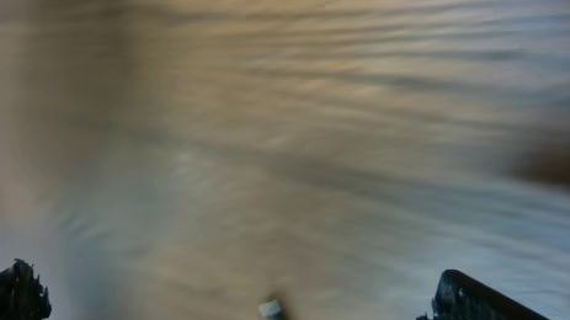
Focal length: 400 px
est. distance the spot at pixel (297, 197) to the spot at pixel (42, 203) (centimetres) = 32.3
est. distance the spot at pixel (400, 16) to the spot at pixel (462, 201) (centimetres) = 6.1
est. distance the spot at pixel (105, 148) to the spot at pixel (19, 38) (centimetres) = 14.1
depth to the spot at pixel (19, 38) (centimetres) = 30.7
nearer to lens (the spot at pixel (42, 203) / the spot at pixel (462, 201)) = spot at pixel (462, 201)
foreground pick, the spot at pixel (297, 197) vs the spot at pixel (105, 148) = spot at pixel (297, 197)
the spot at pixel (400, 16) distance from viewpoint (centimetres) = 12.6
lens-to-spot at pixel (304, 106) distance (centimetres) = 15.6
